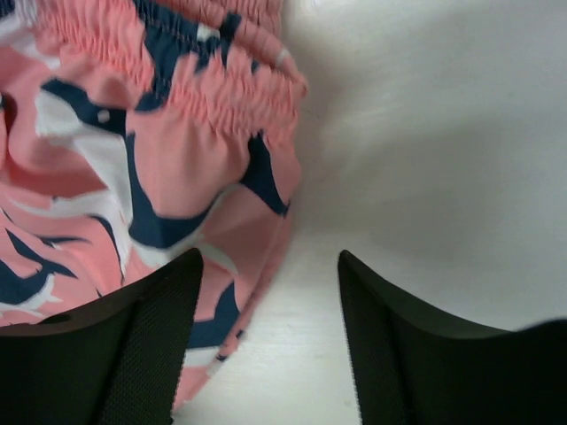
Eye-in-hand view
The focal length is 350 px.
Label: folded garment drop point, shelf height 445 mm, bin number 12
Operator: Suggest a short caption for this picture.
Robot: Gripper above crumpled patterned fabric
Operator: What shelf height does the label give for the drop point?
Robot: 445 mm
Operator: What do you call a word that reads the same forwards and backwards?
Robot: A palindrome
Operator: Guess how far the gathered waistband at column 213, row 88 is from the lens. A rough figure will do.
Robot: ~13 centimeters
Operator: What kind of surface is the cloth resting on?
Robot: It is resting on a plain, smooth, pale surface.
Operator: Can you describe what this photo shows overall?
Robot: A crumpled piece of pink fabric with dark navy and white patches lies on the left side of a plain, pale surface. Part of it is gathered into tight ruffles near the top. Two dark gripper fingers reach in from the bottom of the view.
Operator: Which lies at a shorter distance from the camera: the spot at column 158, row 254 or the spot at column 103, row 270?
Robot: the spot at column 158, row 254
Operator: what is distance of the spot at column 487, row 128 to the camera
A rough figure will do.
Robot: ~13 centimeters
